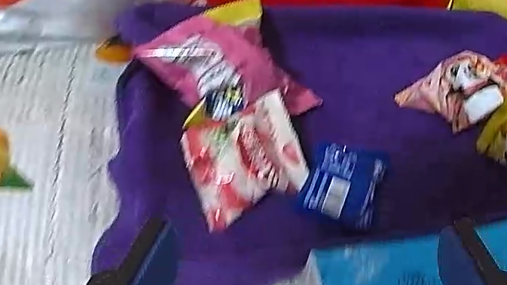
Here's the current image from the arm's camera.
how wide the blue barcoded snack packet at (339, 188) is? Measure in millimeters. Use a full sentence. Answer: The true width of the blue barcoded snack packet at (339, 188) is 43 millimeters.
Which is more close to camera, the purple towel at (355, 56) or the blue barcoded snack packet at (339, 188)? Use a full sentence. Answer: Of the blue barcoded snack packet at (339, 188) and the purple towel at (355, 56), the one nearer the lens is the blue barcoded snack packet.
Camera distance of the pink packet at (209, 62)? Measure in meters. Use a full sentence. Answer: The pink packet at (209, 62) has a depth from the camera of 0.282 meters.
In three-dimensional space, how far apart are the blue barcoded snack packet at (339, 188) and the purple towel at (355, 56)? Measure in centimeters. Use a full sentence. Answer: Going straight from the blue barcoded snack packet at (339, 188) to the purple towel at (355, 56) covers 14.2 centimeters.
